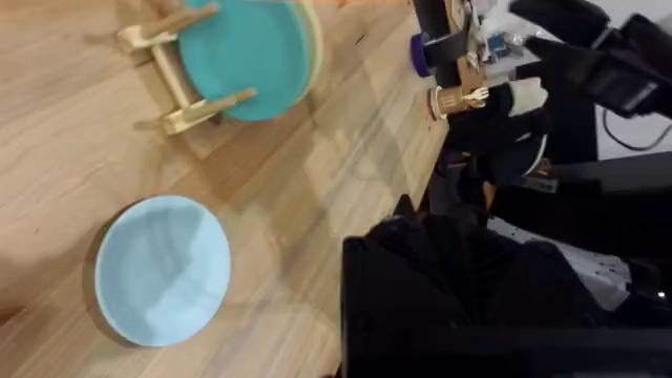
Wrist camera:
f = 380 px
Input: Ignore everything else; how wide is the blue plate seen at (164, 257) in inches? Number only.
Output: 4.3
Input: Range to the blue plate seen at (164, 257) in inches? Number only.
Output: 11.8
